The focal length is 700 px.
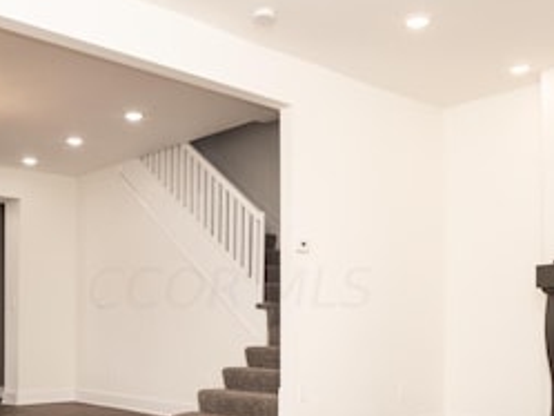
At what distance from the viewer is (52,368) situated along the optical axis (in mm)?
8587

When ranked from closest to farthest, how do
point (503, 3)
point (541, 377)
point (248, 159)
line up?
point (503, 3) → point (541, 377) → point (248, 159)

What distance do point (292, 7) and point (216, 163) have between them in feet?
10.9

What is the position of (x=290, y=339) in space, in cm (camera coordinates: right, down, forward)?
(9, 96, 506)

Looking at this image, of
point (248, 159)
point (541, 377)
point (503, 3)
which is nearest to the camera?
point (503, 3)

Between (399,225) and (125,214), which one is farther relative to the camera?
(125,214)

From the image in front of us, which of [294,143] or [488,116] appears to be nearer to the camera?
[294,143]

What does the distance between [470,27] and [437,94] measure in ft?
4.53

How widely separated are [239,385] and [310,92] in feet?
8.19

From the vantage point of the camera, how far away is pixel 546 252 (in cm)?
568

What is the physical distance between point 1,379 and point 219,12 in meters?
6.69

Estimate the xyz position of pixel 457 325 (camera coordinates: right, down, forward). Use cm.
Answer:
(160, 107, 632)

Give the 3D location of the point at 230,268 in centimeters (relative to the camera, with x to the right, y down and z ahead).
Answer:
(-45, 58, 666)

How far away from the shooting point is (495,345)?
19.8 ft

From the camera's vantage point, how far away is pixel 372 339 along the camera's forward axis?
5.66 metres

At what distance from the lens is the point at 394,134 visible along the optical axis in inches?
243

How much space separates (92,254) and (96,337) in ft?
3.42

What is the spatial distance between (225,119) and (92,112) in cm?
124

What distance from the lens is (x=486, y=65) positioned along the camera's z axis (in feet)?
18.5

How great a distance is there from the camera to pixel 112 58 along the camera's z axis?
4326 mm

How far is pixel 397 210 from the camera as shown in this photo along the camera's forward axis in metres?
6.07

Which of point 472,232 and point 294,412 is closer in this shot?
point 294,412

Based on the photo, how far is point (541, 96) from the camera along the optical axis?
5.89 meters
